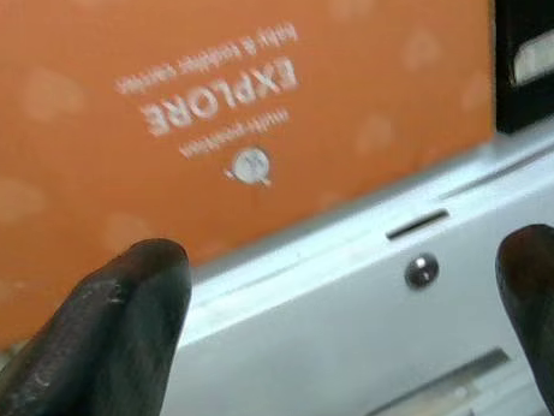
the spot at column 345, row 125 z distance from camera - 26 cm
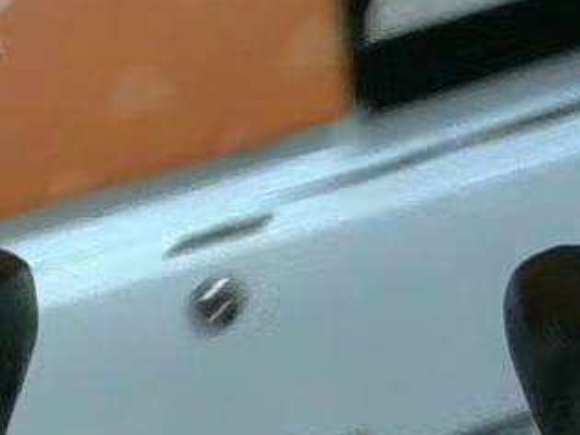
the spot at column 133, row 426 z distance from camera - 31 cm
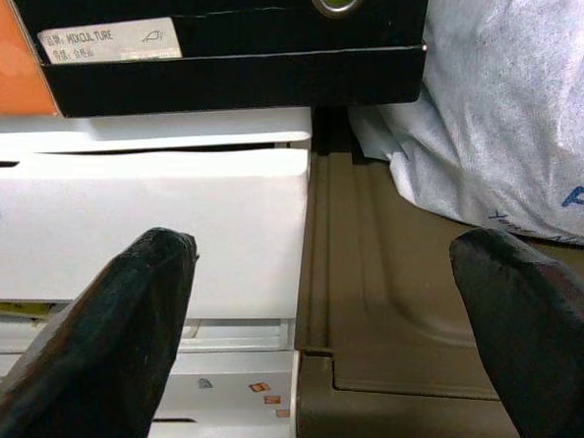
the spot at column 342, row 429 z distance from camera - 14 cm
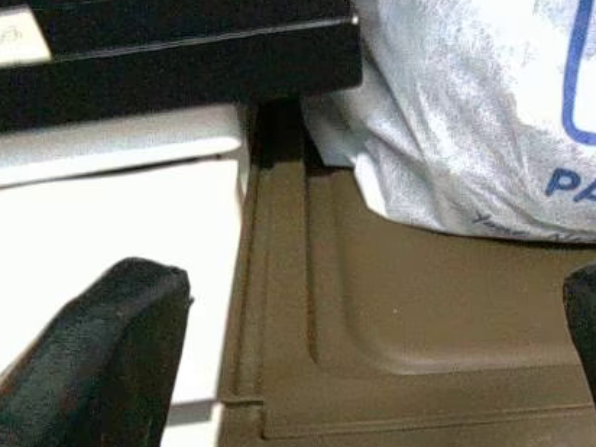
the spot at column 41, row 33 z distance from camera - 25 cm
